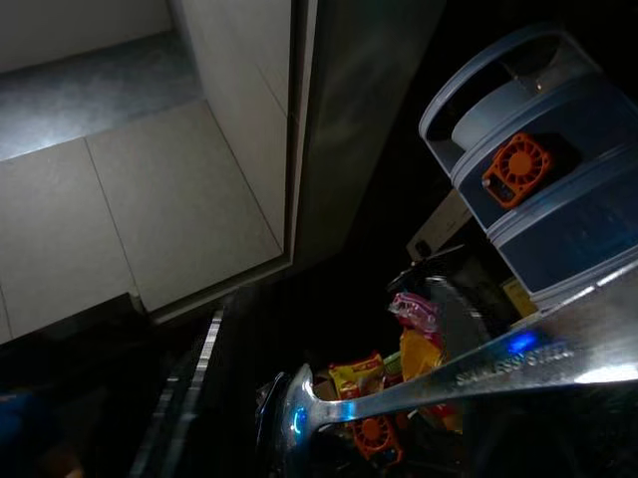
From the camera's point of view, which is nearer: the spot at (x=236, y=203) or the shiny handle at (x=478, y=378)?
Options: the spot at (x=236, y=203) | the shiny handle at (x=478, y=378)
the shiny handle at (x=478, y=378)
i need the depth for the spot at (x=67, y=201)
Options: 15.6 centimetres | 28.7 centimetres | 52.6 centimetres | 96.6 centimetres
96.6 centimetres
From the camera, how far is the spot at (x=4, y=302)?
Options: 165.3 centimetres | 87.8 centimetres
87.8 centimetres
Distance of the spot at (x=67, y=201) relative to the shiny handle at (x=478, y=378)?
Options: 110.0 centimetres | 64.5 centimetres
110.0 centimetres
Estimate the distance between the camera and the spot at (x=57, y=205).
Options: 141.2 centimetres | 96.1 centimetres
96.1 centimetres
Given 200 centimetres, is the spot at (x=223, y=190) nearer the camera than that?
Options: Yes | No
Yes
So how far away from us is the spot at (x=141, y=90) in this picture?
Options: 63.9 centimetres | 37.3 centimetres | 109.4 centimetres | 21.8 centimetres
109.4 centimetres
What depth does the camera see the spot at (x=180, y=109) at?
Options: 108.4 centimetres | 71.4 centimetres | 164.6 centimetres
108.4 centimetres
